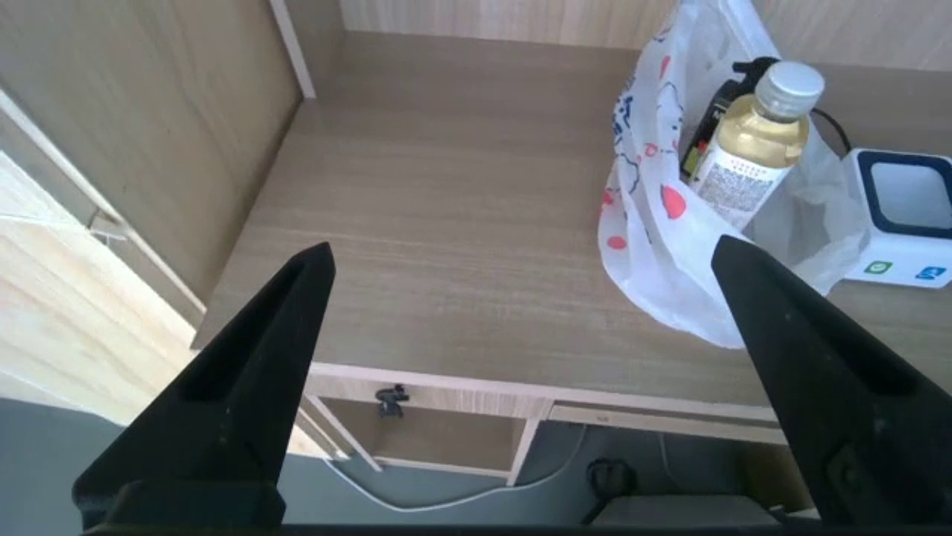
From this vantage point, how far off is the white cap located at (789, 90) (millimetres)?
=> approximately 326 millimetres
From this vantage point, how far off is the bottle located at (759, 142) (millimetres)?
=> approximately 354 millimetres
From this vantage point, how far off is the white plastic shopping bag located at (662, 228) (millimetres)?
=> approximately 394 millimetres
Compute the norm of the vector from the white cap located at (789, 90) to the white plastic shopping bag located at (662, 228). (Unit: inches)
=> approximately 4.9 inches
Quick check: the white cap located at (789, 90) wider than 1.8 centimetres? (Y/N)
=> Y
